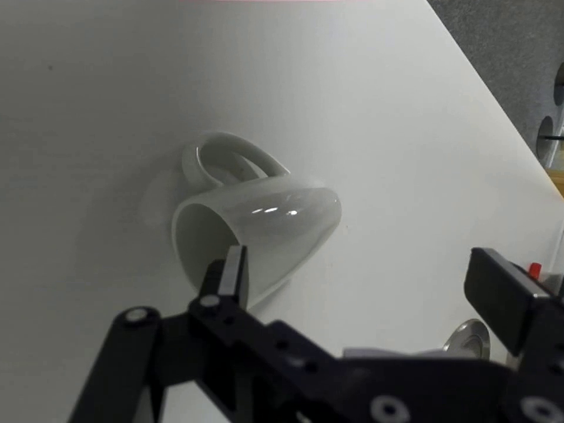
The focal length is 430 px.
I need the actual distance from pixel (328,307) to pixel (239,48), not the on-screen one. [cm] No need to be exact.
23

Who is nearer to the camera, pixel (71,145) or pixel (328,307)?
pixel (71,145)

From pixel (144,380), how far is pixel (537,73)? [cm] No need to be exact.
344

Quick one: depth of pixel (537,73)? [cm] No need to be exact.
289

